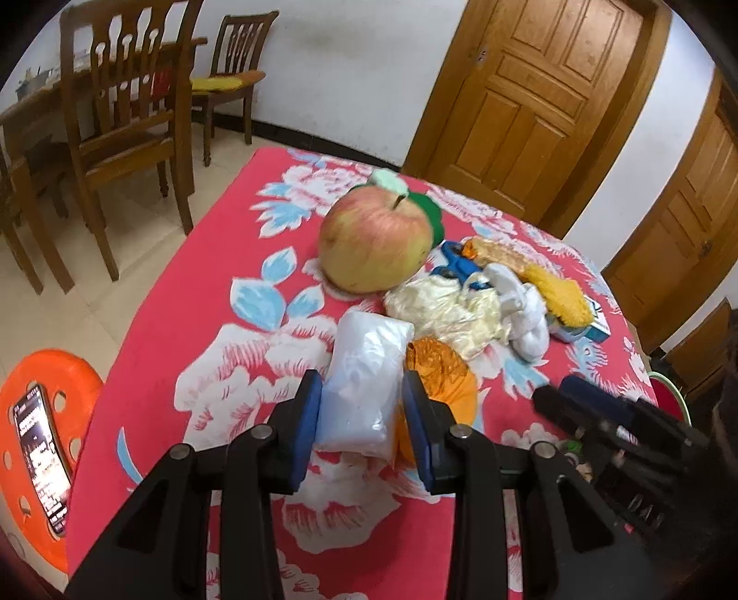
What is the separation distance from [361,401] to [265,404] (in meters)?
0.06

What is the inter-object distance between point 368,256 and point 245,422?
11.0cm

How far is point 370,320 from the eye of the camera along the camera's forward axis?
13.8 cm

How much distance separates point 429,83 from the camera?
1048 millimetres

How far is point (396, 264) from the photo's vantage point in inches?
6.33

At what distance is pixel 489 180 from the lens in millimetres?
1482

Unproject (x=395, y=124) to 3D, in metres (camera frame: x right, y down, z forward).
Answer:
(0.158, -0.952, 1.278)

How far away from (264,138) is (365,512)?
2.04 m

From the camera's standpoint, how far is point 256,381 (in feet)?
0.46

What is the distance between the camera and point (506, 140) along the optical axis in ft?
4.20

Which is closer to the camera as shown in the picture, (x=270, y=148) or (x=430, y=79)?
(x=270, y=148)

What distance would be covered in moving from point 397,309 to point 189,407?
130mm

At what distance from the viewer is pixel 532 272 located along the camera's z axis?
0.22 m

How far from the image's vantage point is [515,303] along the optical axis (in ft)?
0.56

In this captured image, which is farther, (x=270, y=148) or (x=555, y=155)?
(x=555, y=155)

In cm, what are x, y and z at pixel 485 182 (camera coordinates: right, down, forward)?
(72.8, -74.7, 150.1)

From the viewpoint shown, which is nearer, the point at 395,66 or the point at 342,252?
the point at 342,252

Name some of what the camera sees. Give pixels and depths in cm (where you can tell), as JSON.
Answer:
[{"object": "orange crumpled wrapper", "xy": [445, 369], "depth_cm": 13.9}, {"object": "white crumpled plastic bag", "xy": [365, 373], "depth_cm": 11.8}, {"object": "phone", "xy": [42, 456]}]
